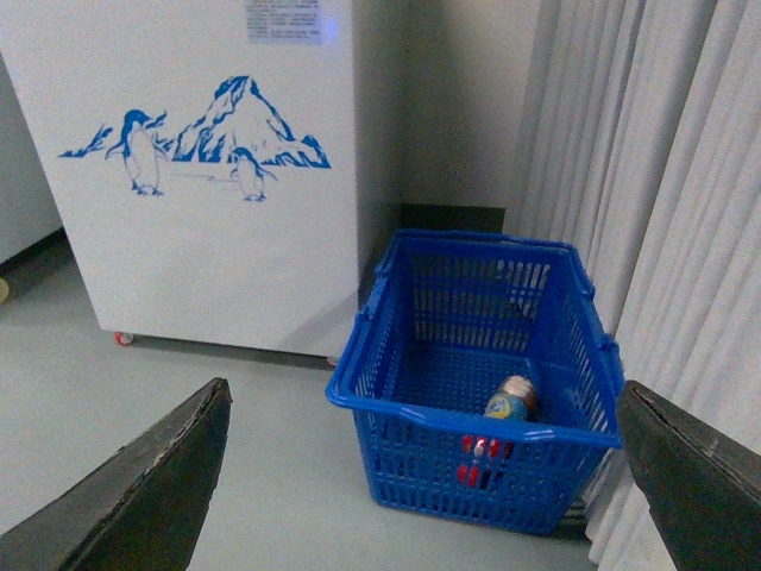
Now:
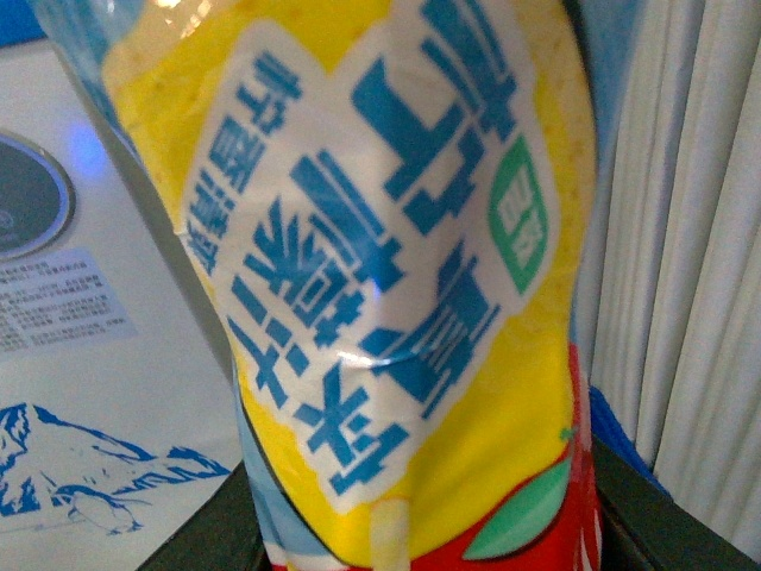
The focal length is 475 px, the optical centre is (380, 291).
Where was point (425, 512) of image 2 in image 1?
out of view
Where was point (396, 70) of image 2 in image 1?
out of view
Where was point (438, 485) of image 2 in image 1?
out of view
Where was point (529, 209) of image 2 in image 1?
out of view
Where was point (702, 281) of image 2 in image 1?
out of view
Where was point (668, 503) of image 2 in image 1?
on the gripper
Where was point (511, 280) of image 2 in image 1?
out of view
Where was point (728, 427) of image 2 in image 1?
out of view
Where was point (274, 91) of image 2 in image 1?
out of view
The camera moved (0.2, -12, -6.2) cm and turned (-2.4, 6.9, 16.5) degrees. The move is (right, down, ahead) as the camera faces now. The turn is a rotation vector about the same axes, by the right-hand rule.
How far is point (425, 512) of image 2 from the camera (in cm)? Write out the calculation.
Same point in image 1: out of view, so can't triangulate
Depth by eye ≈ 6.0 cm
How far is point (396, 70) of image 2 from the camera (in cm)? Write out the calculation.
Same point in image 1: out of view, so can't triangulate
Depth by eye ≈ 5.0 cm
